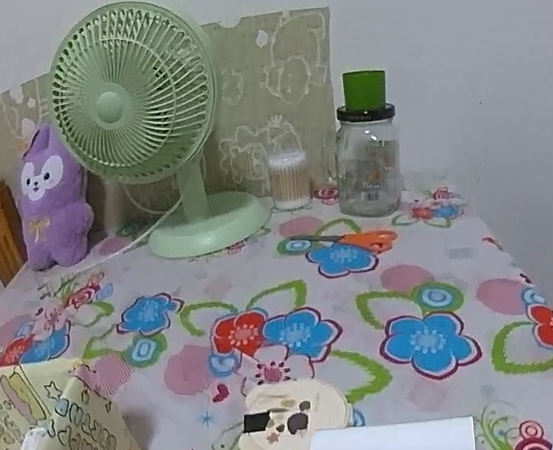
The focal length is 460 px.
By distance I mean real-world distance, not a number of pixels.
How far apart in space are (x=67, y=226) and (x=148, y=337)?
29.6cm

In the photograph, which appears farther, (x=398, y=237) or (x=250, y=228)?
(x=250, y=228)

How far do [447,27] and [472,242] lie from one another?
0.347 m

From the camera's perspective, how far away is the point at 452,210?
564 mm

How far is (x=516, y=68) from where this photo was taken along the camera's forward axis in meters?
0.623

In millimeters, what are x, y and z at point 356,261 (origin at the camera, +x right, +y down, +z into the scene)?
(85, 38, 478)

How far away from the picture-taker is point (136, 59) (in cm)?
43.4

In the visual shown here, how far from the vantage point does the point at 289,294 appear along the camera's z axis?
0.444 meters

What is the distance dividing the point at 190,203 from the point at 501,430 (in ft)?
1.555

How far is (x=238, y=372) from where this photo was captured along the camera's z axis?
353 mm

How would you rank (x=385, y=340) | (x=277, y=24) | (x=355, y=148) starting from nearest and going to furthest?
(x=385, y=340) → (x=355, y=148) → (x=277, y=24)

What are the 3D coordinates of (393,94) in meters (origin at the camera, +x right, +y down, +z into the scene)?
(0.162, -0.202, 0.657)

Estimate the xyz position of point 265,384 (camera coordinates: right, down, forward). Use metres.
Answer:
(-0.011, 0.120, 0.335)

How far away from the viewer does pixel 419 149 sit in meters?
0.687

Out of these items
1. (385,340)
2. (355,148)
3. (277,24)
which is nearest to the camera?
(385,340)

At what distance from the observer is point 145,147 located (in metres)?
0.485

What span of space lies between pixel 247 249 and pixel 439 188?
0.972 ft

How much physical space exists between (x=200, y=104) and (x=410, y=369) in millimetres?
333

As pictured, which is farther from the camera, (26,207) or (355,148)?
(26,207)

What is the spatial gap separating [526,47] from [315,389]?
0.614 meters

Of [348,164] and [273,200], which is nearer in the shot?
[348,164]

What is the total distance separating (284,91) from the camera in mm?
663

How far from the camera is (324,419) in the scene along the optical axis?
279 mm
